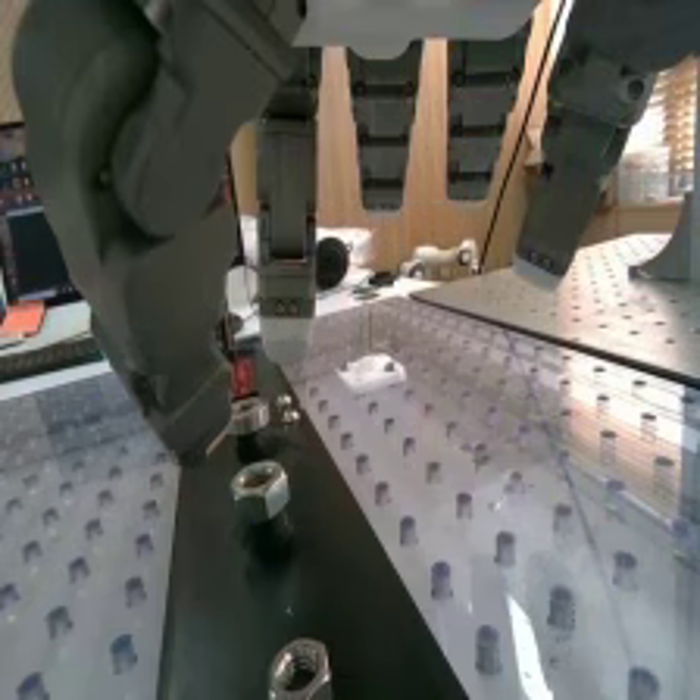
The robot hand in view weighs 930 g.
### Depth estimate for pixel (x=435, y=492), please.
about 17.5 cm

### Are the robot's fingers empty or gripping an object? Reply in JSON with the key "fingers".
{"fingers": "empty"}

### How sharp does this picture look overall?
It looks rather soft and slightly blurry, with little fine detail.

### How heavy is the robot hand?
930 g

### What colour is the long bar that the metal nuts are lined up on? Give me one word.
Black

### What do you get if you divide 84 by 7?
Dividing 84 by 7 gives 12.

